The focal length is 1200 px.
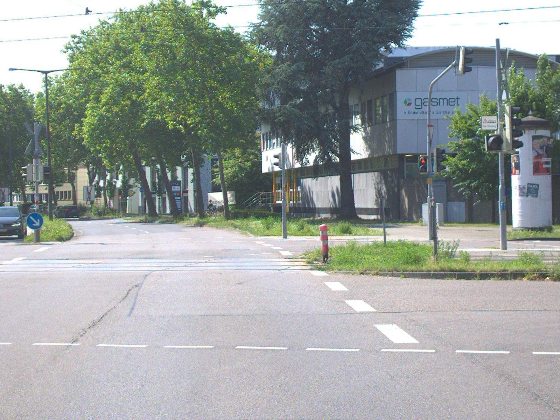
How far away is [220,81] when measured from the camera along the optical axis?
64805 mm

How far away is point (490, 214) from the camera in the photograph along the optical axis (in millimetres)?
60596

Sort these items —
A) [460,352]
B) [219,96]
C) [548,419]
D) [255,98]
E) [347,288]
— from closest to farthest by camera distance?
[548,419] → [460,352] → [347,288] → [219,96] → [255,98]

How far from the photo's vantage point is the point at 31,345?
11.9m

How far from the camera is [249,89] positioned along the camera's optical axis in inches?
2570

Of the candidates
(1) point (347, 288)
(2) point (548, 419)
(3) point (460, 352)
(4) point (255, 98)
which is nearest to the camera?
(2) point (548, 419)

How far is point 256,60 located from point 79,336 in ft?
165

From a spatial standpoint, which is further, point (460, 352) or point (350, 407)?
point (460, 352)

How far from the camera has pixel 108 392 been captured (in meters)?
9.15

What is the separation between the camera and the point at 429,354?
11.2 m

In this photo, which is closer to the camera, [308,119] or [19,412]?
[19,412]

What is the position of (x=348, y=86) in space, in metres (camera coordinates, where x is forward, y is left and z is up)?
(65.11, -3.71, 6.68)

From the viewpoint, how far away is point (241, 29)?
61615 mm

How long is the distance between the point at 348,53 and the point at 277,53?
19.1 ft

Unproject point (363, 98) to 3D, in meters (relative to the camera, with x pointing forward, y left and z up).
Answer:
(75.55, -5.29, 7.00)

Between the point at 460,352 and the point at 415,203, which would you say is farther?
the point at 415,203

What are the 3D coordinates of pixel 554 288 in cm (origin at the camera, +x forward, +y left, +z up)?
(1782, -408, -116)

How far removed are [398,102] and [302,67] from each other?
646 cm

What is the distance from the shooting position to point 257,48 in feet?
206

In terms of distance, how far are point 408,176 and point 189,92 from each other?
14.4 m

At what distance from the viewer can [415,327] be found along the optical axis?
1323 cm

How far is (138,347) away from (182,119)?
58.9 metres

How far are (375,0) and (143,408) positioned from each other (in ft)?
197
